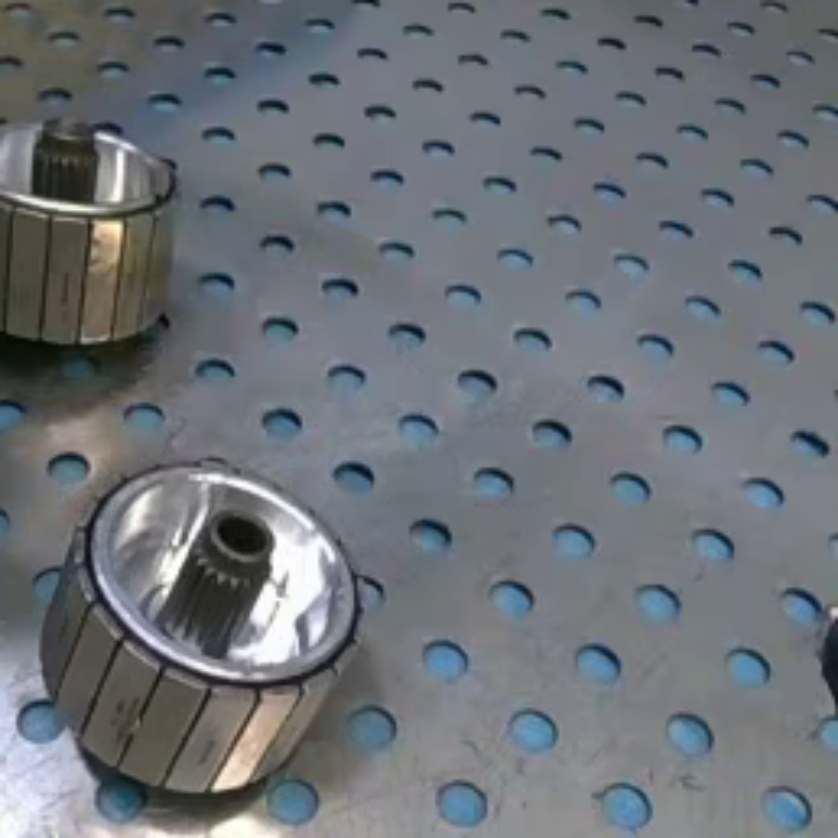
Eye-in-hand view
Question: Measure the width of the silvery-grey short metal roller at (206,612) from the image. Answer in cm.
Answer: 3.3

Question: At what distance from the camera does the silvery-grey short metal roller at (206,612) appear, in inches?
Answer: 5.7

